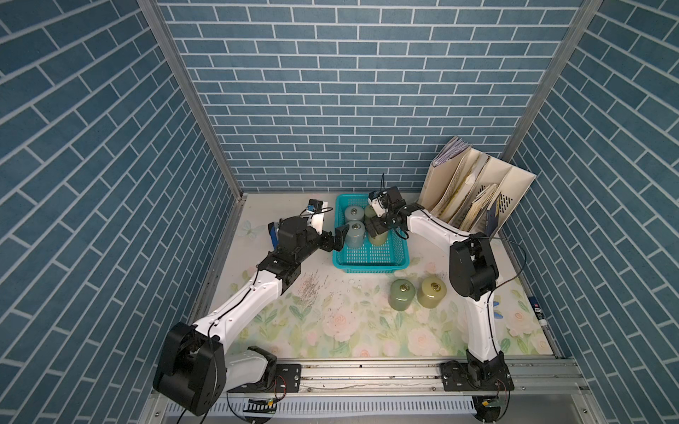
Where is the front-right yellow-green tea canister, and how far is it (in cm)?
(431, 292), 83.9 cm
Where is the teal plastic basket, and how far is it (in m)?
(342, 202), 1.087 m
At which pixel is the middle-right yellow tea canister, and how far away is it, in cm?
(380, 239), 102.7 cm
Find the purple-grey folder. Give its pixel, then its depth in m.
(457, 145), 0.991 m
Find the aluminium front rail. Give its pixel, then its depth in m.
(321, 391), 0.735 m
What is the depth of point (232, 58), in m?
0.824
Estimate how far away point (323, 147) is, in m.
1.080
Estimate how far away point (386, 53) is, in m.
0.812
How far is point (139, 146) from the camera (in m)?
0.688
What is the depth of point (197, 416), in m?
0.406
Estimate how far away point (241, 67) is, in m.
0.842
